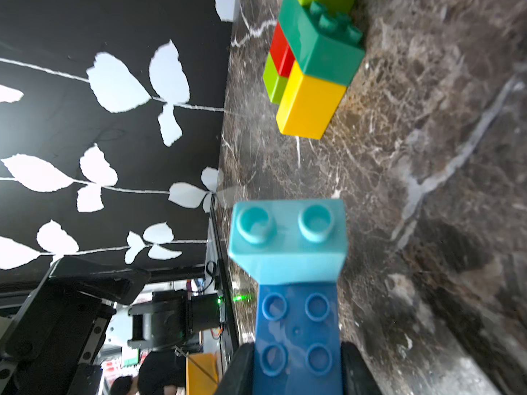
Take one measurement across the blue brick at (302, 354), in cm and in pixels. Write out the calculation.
Actual size ≈ 2.9 cm
Edge pixels: (254, 354), (340, 354)
Size in the image = 340 - 254 = 86 px
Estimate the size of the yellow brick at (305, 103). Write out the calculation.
Actual size ≈ 3.7 cm
Edge pixels: (290, 135), (318, 79)
Size in the image = √((318 - 290)² + (135 - 79)²) = 63 px
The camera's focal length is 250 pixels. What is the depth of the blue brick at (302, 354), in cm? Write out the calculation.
Depth = focal length × actual size / size in the image = 250 × 2.9 / 86 = 8.4 cm
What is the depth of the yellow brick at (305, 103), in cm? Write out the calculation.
Depth = focal length × actual size / size in the image = 250 × 3.7 / 63 = 14.7 cm
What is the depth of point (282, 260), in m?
0.070
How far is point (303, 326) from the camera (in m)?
0.087
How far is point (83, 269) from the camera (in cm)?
19.4
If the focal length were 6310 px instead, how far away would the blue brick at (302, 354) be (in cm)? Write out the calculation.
Depth = focal length × actual size / size in the image = 6310 × 2.9 / 86 = 212.8 cm
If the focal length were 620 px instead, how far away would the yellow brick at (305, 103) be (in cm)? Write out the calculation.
Depth = focal length × actual size / size in the image = 620 × 3.7 / 63 = 36.4 cm
